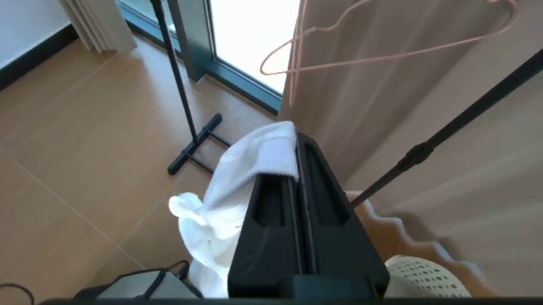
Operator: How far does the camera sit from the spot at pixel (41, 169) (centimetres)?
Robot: 130.0 centimetres
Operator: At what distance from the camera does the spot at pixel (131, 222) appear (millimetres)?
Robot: 1243 millimetres
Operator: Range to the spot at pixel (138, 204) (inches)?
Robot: 50.4 inches
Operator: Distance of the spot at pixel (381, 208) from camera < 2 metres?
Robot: yes
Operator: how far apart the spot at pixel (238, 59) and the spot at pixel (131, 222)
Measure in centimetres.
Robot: 98.1 centimetres
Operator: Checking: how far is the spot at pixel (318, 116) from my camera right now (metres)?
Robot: 1.049 metres
